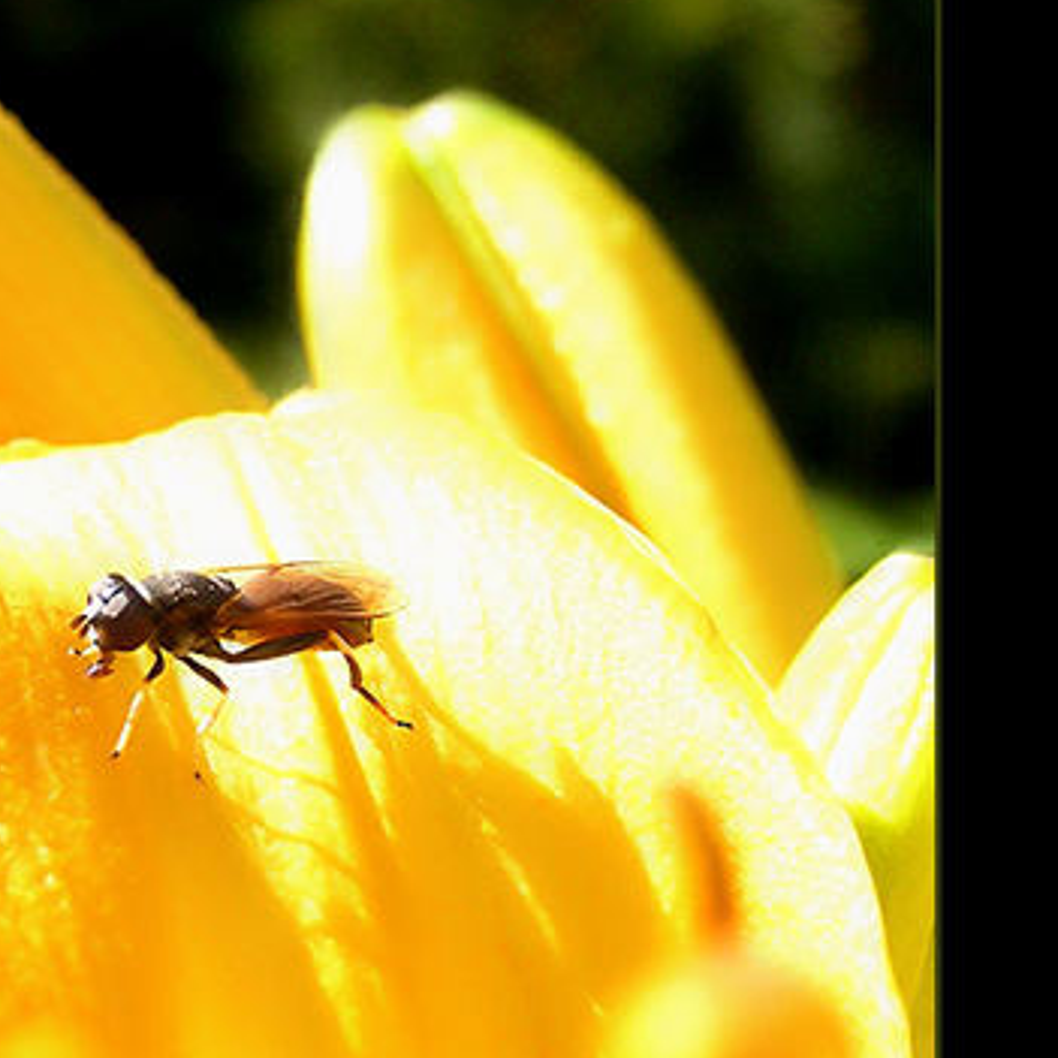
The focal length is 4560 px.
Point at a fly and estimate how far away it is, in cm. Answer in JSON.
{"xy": [233, 616], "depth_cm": 14.3}
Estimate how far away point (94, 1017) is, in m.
0.14
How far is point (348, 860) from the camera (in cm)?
14.3
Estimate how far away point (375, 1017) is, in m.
0.14
